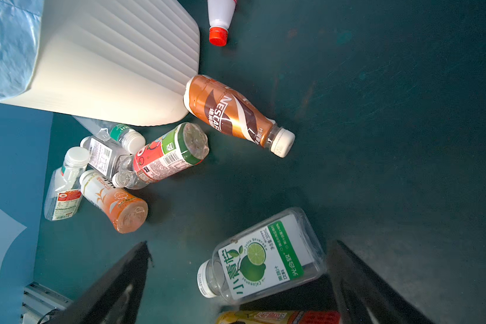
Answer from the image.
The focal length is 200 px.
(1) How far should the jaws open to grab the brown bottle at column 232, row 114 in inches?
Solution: about 2.0 inches
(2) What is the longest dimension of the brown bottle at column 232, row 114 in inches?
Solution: about 6.4 inches
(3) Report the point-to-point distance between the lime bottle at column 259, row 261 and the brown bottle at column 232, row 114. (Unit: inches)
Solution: about 6.4 inches
